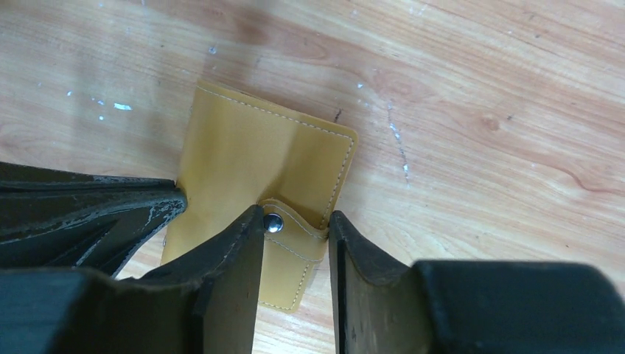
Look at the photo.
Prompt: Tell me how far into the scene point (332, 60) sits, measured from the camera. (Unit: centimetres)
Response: About 14.2 cm.

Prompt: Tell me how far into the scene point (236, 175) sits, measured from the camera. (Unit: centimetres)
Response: About 14.6 cm.

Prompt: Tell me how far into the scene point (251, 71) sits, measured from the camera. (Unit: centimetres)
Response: About 14.5 cm.

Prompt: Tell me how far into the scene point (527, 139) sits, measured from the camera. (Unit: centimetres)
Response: About 14.8 cm.

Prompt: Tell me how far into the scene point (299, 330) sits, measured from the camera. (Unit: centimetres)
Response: About 19.2 cm.

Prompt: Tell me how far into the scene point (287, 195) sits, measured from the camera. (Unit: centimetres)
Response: About 14.2 cm.

